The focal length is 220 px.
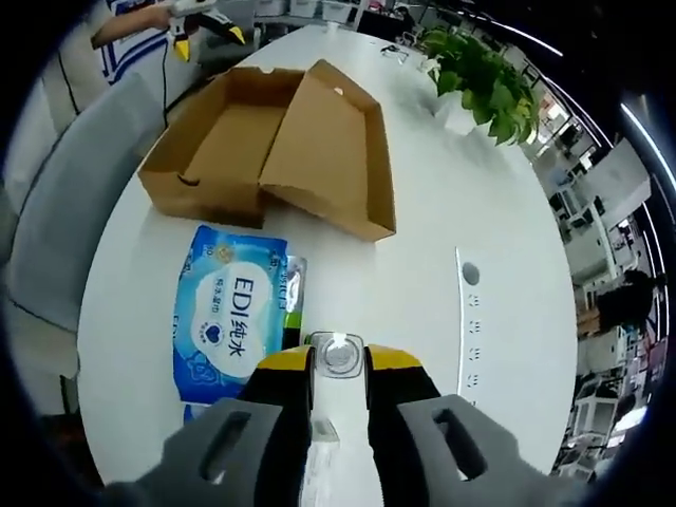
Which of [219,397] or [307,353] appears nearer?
[307,353]

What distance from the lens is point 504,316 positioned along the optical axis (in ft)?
0.98

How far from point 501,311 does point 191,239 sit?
0.49 meters

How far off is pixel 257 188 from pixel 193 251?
0.09 metres

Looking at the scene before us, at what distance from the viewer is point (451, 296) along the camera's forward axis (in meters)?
0.29

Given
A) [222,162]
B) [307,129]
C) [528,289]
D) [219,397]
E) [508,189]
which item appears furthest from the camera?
[508,189]

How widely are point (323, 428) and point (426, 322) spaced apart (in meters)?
0.18

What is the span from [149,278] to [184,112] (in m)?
0.23

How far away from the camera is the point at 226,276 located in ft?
0.63

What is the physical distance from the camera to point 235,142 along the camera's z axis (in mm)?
310

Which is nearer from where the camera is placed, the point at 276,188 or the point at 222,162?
the point at 276,188

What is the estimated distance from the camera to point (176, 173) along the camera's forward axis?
16.8 cm

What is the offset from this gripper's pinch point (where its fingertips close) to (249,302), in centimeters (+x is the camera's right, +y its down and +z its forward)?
(-9.4, -0.6, 6.3)

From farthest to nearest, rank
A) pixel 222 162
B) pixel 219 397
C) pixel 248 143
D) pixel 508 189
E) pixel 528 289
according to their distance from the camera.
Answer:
pixel 508 189, pixel 528 289, pixel 248 143, pixel 222 162, pixel 219 397

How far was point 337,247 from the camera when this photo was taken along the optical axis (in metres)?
0.28

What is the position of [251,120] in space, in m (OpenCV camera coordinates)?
(-0.161, -0.237, 0.338)

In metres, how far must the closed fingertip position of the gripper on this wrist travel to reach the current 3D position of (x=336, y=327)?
0.12

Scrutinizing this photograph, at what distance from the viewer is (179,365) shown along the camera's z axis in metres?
0.15

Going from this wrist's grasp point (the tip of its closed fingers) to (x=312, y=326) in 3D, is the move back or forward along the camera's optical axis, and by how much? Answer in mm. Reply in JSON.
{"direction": "forward", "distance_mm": 106}

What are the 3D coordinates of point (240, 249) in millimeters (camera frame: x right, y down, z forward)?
(-99, 0, 208)

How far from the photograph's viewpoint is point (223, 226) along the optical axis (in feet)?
0.83

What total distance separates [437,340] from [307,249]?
0.682ft

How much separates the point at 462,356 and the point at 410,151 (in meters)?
0.38

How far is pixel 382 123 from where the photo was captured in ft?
1.11

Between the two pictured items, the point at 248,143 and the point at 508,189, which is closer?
the point at 248,143

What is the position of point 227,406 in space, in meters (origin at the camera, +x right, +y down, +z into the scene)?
(-0.035, 0.050, 0.051)

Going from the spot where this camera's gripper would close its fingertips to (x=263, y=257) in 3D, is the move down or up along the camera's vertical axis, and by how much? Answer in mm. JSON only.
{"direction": "up", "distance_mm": 48}
